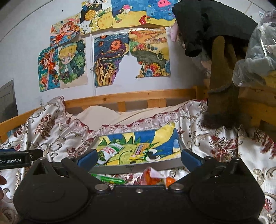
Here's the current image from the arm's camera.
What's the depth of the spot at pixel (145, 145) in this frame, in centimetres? 48.3
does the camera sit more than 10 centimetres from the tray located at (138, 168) Yes.
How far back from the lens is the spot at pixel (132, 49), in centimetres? 78.8
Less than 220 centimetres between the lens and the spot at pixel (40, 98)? Yes.
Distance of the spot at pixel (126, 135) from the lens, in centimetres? 59.6
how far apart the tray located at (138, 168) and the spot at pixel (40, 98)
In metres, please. 1.081
